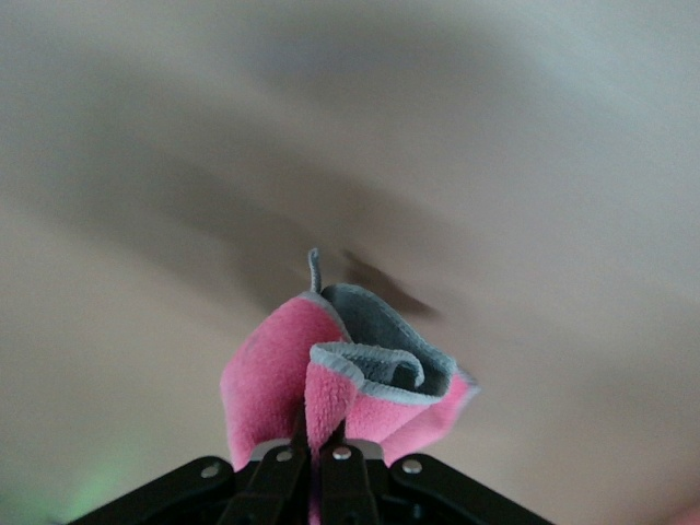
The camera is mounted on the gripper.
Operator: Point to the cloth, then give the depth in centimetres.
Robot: 339,378, 13.8 cm
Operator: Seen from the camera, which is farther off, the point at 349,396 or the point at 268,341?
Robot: the point at 268,341
